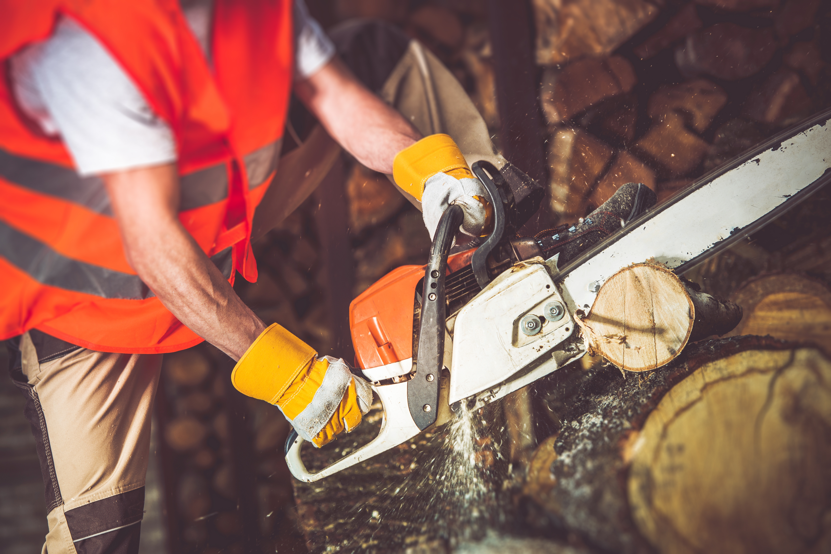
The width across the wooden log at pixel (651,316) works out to 118 mm.
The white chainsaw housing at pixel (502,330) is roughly 126 mm across.
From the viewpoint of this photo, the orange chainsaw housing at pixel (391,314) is 646 mm away.
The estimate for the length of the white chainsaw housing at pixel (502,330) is 186 mm.
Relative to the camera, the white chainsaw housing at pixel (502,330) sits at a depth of 606 mm.
